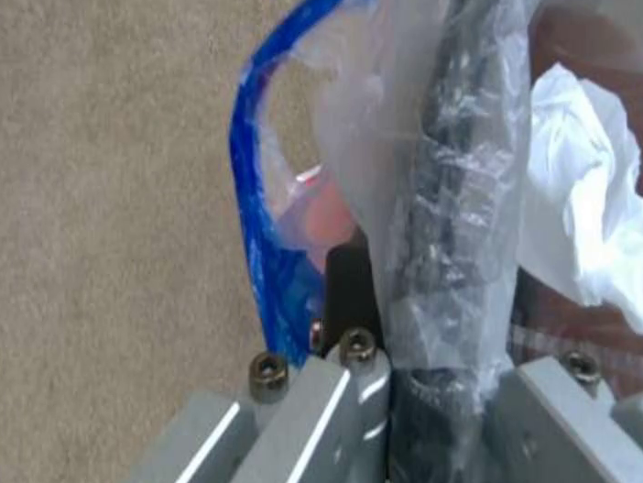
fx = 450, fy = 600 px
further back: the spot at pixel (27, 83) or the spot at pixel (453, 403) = the spot at pixel (27, 83)
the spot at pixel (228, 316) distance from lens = 0.396 m
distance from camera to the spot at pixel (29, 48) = 0.375 m
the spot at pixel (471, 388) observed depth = 0.088 m
